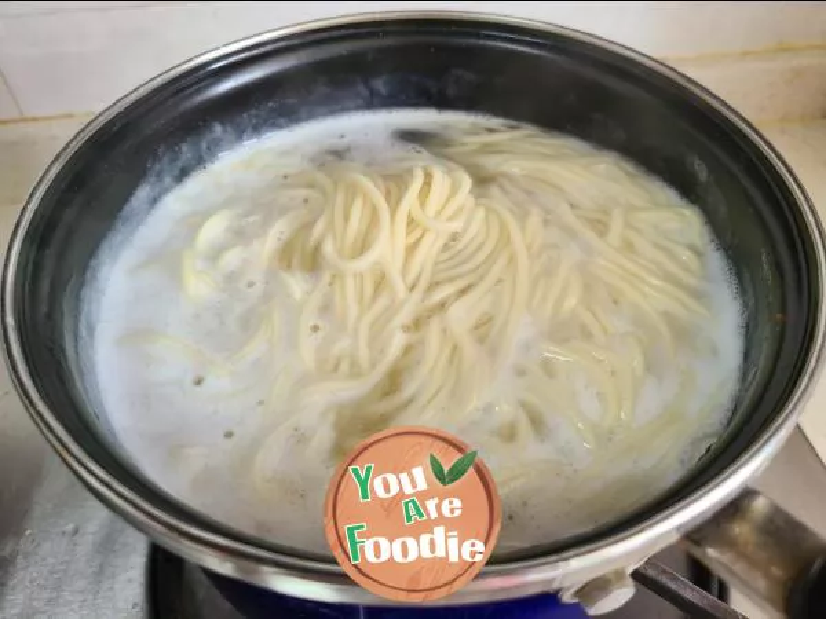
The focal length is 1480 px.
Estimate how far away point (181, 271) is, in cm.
52.9
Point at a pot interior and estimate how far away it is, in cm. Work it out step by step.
Position in the image: (442, 84)
Edges: (46, 189), (789, 189)
Apparent size = 789 - 46 = 743 px
Actual size: about 27.0 cm
Depth = focal length * actual size / apparent size = 1480 * 27.0 / 743 = 53.8 cm
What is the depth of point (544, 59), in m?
0.551
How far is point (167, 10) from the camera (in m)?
0.646
